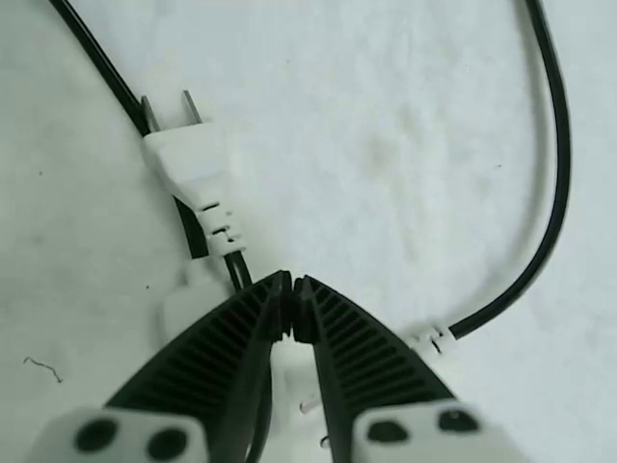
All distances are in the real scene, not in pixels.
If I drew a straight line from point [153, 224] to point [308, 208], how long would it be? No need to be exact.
2in
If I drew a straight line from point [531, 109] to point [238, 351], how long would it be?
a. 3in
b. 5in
b. 5in
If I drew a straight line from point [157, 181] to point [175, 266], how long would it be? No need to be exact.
1in
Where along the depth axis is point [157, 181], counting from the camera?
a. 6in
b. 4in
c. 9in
a. 6in
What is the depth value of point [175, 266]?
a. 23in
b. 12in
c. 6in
c. 6in
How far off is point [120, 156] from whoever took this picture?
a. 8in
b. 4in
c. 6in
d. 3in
c. 6in
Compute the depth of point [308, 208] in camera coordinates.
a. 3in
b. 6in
b. 6in
